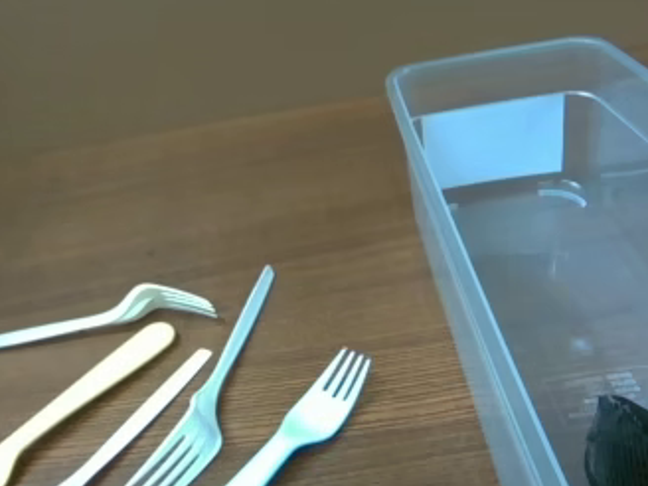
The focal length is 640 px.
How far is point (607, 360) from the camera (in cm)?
30.2
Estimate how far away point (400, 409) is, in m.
0.301
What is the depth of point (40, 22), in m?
0.569
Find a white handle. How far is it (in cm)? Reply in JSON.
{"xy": [151, 340], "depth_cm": 36.9}
